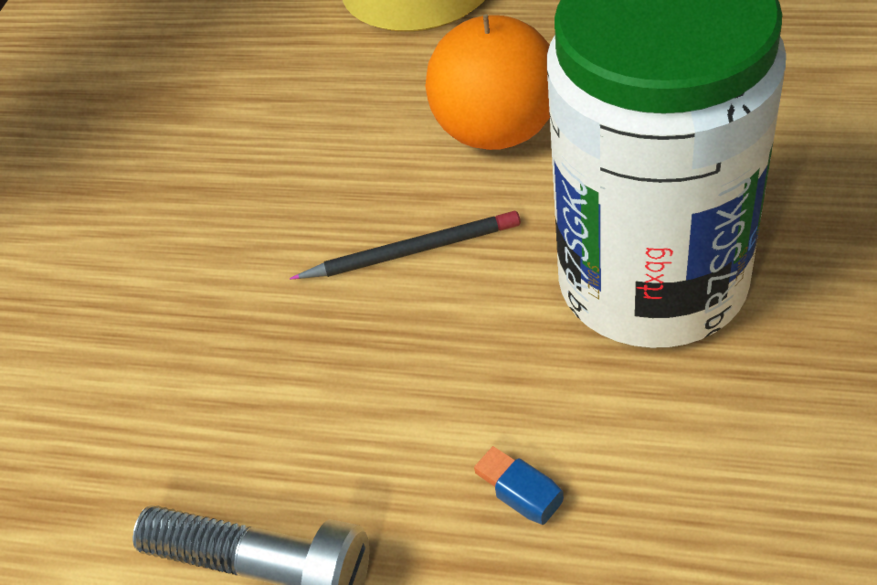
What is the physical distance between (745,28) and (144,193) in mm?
346

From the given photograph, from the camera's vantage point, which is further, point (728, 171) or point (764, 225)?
point (764, 225)

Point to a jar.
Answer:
(661,159)

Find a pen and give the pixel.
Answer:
(413,246)

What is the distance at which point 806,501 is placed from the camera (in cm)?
42.4

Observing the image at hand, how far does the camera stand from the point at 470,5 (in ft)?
2.12

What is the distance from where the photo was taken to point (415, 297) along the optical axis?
0.52 m

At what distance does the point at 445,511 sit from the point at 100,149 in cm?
31.7

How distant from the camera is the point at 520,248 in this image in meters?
0.53

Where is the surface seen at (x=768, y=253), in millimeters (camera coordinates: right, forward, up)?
(158, 506, 19)

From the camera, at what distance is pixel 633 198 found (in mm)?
403

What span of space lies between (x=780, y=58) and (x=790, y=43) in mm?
229

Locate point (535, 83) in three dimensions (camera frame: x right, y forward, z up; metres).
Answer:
(0.049, 0.531, 0.105)

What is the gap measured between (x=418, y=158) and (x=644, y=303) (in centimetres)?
17.9

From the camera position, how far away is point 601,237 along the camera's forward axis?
0.43m

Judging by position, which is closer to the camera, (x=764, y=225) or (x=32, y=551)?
(x=32, y=551)

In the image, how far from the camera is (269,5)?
26.96 inches

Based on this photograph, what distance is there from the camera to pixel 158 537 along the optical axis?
0.42 metres

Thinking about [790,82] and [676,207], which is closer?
[676,207]
